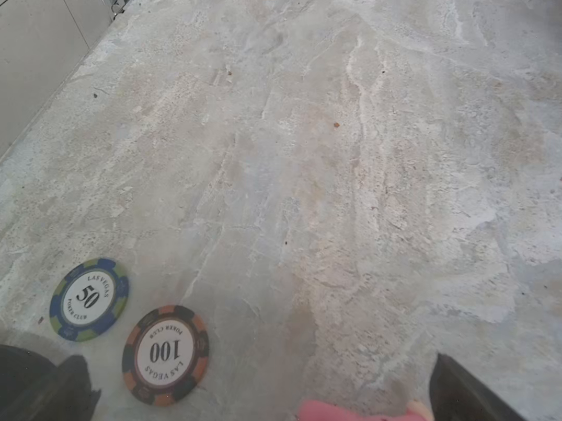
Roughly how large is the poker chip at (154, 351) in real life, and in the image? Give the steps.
Physical span ≈ 3.9 cm
Edges: (126, 342), (205, 368)
Apparent span = √((205 − 126)² + (368 − 342)²) = 83 px
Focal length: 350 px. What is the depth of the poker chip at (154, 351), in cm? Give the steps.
Distance from the camera = focal length × physical span / apparent span = 350 × 3.9 / 83 = 16.4 cm
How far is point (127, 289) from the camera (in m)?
0.18
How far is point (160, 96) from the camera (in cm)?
27.7
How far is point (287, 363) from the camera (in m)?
0.15
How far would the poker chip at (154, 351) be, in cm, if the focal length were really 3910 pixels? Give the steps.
Distance from the camera = focal length × physical span / apparent span = 3910 × 3.9 / 83 = 183.7 cm
